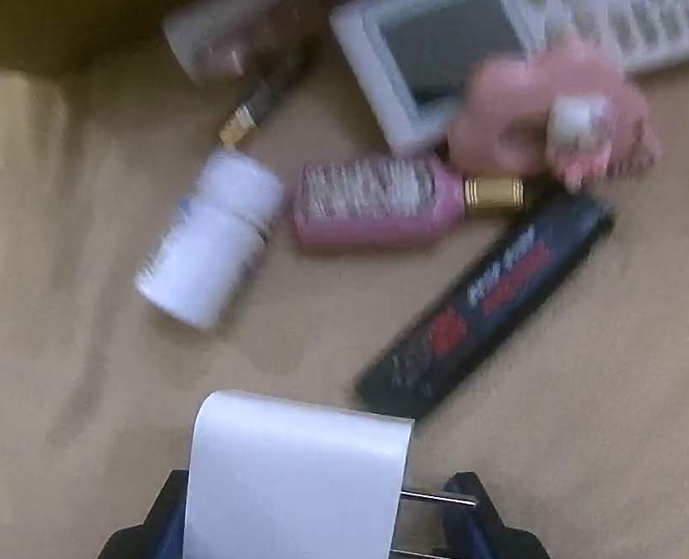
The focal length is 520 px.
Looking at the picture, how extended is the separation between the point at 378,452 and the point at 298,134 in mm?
104

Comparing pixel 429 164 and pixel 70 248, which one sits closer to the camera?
pixel 429 164

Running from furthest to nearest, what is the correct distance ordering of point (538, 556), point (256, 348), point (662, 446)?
point (256, 348), point (662, 446), point (538, 556)

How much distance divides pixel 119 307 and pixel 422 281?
0.336 ft

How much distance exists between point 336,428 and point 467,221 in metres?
0.071

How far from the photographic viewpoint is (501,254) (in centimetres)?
11.9

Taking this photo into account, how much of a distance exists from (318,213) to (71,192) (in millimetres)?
111

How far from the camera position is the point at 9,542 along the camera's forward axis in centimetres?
17.3

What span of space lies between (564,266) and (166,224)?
122mm

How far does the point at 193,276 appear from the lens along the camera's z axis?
5.10 inches

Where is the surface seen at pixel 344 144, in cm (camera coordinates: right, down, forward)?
(0.0, -4.0, 15.3)

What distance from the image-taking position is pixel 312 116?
157 mm

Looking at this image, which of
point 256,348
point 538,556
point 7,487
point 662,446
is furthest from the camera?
point 7,487

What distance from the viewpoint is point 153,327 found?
0.532 ft

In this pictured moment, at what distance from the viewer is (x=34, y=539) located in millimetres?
168

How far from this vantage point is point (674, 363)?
4.60 inches

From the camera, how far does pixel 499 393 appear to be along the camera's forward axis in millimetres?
129

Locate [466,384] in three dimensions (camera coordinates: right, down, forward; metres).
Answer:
(0.032, 0.027, 0.132)

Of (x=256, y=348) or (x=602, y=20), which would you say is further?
(x=256, y=348)

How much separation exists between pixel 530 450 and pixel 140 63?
0.191 metres

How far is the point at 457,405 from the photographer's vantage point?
132 mm

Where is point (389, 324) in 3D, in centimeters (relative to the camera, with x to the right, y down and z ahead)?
(1.2, 1.2, 14.0)

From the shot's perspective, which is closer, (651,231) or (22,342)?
(651,231)
